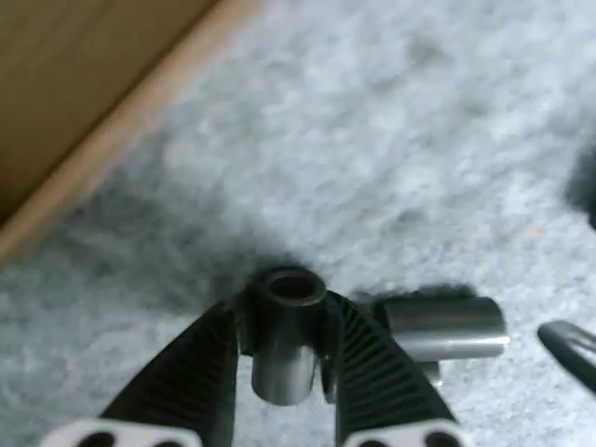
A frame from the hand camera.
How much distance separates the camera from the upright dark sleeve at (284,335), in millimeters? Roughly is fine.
106
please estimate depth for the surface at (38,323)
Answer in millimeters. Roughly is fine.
114
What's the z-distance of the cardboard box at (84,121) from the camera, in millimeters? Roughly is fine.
83
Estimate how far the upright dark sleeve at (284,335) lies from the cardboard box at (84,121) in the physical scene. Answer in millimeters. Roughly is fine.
66
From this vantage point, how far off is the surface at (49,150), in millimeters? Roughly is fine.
85
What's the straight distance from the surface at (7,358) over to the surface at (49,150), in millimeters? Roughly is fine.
72
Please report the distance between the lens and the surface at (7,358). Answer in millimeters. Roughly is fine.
119
